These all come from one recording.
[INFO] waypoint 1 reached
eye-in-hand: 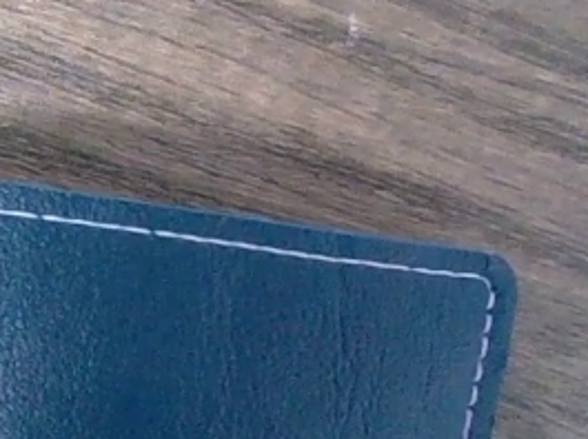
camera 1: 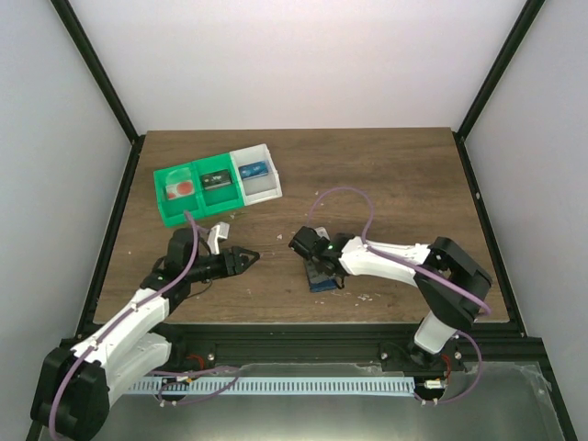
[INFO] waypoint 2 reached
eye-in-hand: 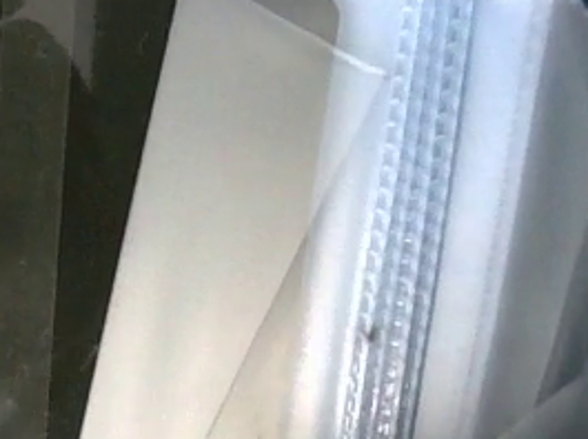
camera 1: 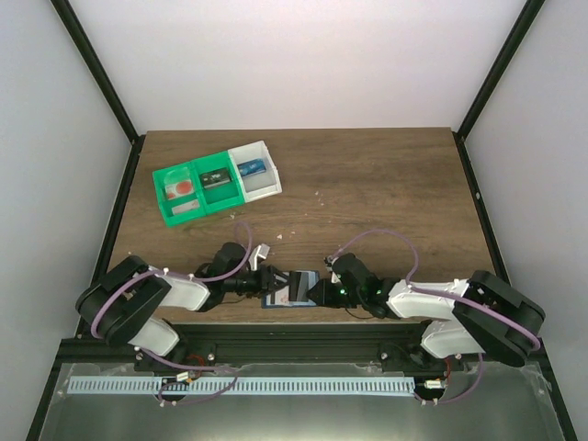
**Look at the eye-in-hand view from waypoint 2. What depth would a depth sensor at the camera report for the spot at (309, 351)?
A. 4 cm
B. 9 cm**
B.

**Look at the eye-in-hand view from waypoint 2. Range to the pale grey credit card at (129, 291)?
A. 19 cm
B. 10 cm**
B.

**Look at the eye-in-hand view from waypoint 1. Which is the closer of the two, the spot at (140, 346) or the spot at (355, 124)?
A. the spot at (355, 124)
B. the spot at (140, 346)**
B.

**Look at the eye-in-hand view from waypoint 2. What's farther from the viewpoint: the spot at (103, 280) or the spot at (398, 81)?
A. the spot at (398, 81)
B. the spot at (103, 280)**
B.

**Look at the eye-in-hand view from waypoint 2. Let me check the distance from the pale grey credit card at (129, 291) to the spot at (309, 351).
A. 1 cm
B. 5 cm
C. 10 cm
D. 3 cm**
D.

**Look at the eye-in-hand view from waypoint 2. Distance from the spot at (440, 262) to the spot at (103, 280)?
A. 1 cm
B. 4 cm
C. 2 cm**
B.

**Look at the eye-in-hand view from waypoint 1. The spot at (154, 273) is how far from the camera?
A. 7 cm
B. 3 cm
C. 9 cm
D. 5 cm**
C.

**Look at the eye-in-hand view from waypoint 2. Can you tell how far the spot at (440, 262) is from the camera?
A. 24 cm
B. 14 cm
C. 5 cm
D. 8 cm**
D.

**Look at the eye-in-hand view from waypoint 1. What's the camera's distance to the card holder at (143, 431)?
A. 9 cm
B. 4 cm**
A.

